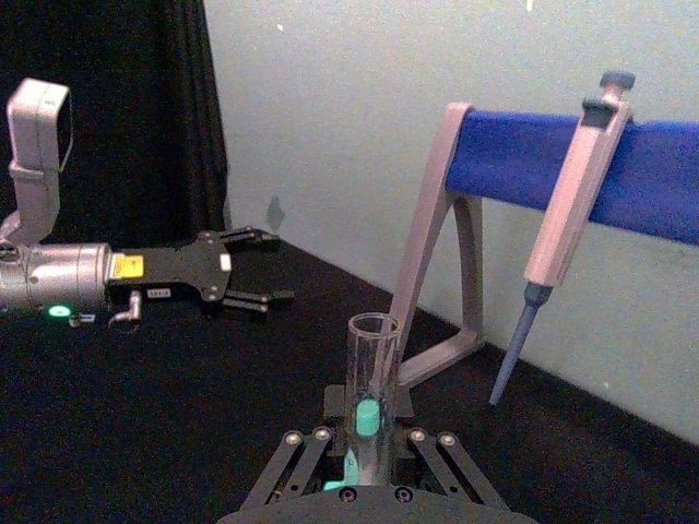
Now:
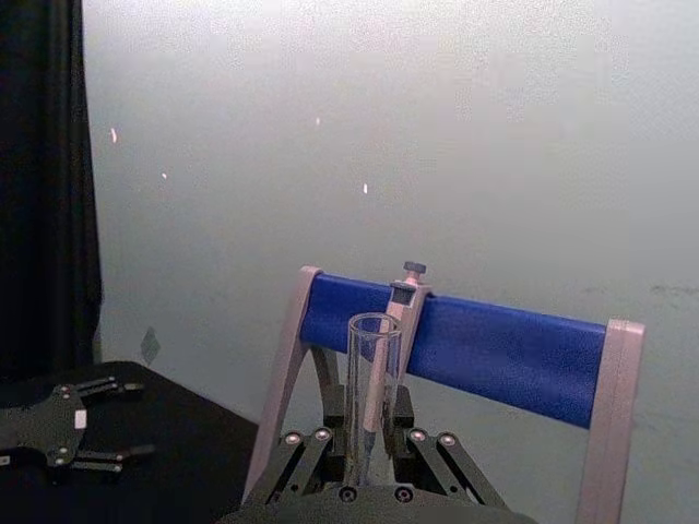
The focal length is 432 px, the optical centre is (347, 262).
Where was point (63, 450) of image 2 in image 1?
[214, 288]
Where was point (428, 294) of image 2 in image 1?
[629, 119]
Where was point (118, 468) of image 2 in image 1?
[264, 309]
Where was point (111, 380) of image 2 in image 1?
[249, 230]
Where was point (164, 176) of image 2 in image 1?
[280, 28]
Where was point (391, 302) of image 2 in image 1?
[580, 130]
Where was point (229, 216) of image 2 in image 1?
[353, 66]
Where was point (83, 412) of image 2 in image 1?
[227, 256]
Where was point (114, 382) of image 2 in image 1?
[251, 232]
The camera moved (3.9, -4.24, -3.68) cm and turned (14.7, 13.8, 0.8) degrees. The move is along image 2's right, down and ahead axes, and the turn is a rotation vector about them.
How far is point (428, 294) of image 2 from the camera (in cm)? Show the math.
Same point in image 1: (629, 119)
Lens distortion: small
Without the rotation = (629, 119) rotated by (-14.7, -13.8, -0.8) degrees = (488, 241)
Shift in x = 488 - 428 = 60 px
Pixels from centre = 488 - 347 = 141 px
Depth = (focal length * move right - pixels from centre * move ahead) / shift = (432 * 3.9 - 141 * (-3.68)) / 60 = (1684.8 - (-518.88)) / 60 = 2203.68 / 60 = 36.7 cm
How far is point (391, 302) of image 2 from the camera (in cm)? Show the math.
Same point in image 1: (580, 130)
Lens distortion: small
Without the rotation = (580, 130) rotated by (-14.7, -13.8, -0.8) degrees = (451, 249)
Shift in x = 451 - 391 = 60 px
Pixels from centre = 451 - 347 = 104 px
Depth = (focal length * move right - pixels from centre * move ahead) / shift = (432 * 3.9 - 104 * (-3.68)) / 60 = (1684.8 - (-382.72)) / 60 = 2067.52 / 60 = 34.5 cm
